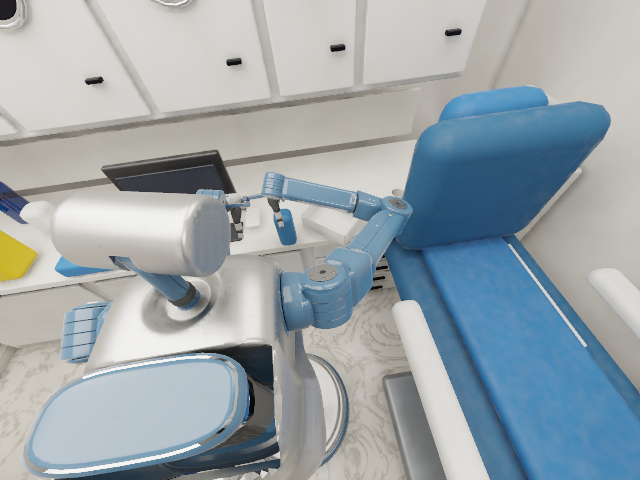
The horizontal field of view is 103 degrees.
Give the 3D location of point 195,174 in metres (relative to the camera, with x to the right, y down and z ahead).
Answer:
(-0.558, -0.294, 1.135)

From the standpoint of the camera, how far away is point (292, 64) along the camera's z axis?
1.030m

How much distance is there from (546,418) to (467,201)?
0.831m

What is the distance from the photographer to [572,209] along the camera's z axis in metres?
1.412

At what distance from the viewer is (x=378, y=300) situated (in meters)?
2.071

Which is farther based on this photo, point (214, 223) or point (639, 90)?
point (639, 90)

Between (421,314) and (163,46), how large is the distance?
143.2cm

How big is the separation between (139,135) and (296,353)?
1.682m

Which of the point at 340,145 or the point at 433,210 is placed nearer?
the point at 433,210

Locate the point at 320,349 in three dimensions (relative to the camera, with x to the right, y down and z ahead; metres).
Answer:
(0.004, 0.809, 1.872)

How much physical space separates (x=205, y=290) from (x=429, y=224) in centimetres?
101.9

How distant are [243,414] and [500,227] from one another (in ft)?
4.649

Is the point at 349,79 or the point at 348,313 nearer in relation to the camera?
the point at 348,313

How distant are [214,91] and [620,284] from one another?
74.22 inches

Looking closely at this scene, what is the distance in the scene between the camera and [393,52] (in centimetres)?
104.6

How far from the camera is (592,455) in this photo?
82.3cm

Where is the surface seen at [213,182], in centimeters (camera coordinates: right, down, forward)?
(-49.7, -26.8, 118.1)

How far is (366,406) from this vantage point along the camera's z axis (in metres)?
1.638

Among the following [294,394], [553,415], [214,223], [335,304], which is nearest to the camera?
[214,223]

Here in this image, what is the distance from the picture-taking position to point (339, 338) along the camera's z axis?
75.19 inches

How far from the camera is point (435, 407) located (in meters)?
0.852

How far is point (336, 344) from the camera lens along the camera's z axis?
74.21 inches

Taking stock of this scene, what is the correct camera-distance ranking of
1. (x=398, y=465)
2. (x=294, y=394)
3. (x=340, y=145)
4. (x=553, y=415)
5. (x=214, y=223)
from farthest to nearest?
(x=340, y=145) > (x=398, y=465) > (x=553, y=415) > (x=294, y=394) > (x=214, y=223)
